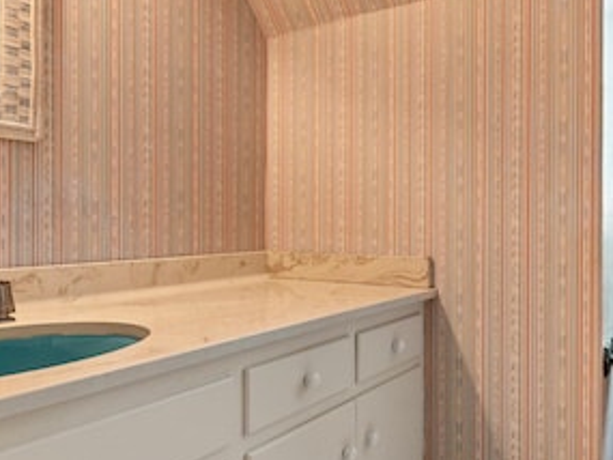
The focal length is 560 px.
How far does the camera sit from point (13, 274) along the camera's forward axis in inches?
51.0

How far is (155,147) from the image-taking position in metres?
1.59

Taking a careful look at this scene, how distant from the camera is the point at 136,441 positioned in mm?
802

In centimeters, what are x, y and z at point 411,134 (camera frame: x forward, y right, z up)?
(160, 31, 28)

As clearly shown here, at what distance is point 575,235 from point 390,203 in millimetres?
516

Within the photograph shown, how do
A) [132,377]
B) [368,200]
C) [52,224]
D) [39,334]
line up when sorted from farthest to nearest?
[368,200] > [52,224] > [39,334] > [132,377]

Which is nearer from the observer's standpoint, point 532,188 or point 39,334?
point 39,334

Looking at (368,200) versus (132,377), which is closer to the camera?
(132,377)

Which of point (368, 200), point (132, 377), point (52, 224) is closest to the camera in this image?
point (132, 377)

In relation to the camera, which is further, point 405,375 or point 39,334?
point 405,375

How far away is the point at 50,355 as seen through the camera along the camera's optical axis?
1.10 m

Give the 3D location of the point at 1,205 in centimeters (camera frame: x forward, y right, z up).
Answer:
(130, -67, 6)

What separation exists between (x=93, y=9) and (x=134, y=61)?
0.15 m

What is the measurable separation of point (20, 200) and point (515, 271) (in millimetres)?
1209

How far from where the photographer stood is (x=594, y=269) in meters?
1.32

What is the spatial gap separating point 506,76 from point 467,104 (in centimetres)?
12

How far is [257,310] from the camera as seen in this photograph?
1.21 meters

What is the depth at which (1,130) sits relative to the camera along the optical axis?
128 centimetres

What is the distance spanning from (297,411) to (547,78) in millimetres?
1000

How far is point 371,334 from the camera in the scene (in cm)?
133

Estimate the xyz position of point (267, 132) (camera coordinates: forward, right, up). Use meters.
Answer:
(1.91, -0.12, 0.33)

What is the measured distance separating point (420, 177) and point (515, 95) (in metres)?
0.33

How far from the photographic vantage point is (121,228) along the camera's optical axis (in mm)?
1518
